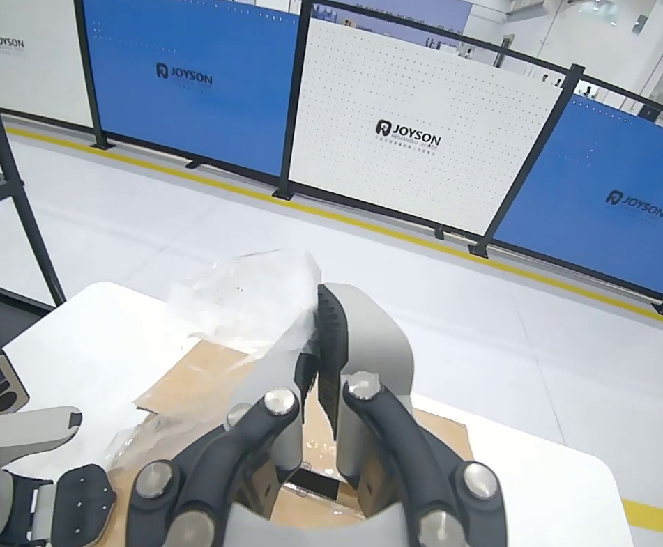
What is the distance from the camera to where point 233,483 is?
0.07 meters

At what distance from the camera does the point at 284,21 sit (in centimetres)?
172.8

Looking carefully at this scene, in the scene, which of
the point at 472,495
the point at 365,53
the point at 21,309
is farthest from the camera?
the point at 365,53

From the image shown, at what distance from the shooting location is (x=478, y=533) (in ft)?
0.20

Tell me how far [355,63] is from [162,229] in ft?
4.48

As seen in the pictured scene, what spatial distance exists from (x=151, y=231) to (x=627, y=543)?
192.5cm

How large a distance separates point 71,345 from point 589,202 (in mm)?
2661

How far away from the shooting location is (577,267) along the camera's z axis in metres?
2.36

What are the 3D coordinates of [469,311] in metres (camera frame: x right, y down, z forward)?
(0.738, 0.219, 1.804)

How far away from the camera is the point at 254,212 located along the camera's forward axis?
2.07m

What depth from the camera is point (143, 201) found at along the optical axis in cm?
189.2

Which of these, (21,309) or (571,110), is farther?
(571,110)

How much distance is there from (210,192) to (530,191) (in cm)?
204.9

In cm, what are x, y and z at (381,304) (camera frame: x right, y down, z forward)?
(24.3, 16.9, 168.2)

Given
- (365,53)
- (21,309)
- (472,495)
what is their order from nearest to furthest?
(472,495) < (21,309) < (365,53)

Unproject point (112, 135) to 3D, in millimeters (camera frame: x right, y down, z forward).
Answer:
(-1465, -913, 2241)

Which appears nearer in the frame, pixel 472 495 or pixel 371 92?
pixel 472 495

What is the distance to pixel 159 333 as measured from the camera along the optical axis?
1.872 feet

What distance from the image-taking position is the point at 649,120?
5.873 feet

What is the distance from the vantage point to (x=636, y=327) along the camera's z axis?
2071 mm

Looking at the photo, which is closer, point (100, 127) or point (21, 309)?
point (21, 309)

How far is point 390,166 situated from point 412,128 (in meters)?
0.26

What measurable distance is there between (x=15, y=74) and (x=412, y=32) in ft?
8.15
